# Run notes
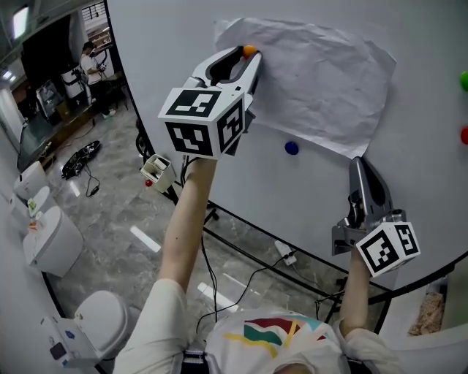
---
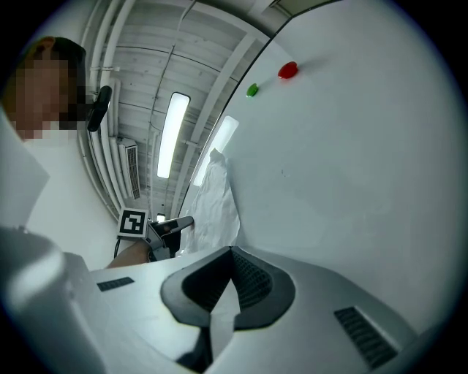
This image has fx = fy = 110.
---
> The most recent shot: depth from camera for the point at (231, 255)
96 mm
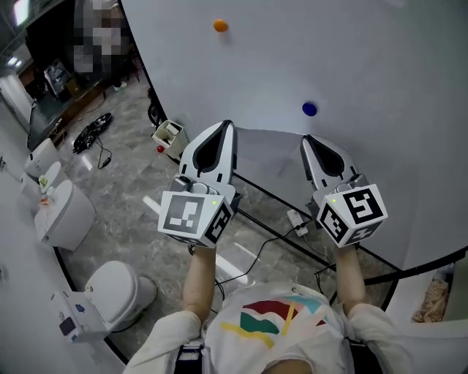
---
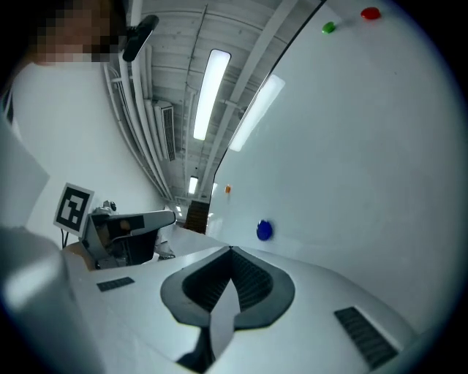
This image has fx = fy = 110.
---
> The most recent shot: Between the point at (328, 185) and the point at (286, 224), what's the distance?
63 mm
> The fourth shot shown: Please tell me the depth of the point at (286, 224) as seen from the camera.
119 mm
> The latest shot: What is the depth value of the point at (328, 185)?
81 mm
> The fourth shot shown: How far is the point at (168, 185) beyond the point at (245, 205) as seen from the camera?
3313 mm
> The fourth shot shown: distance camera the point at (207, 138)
1859 mm
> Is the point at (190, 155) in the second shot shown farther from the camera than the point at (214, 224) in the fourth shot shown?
Yep
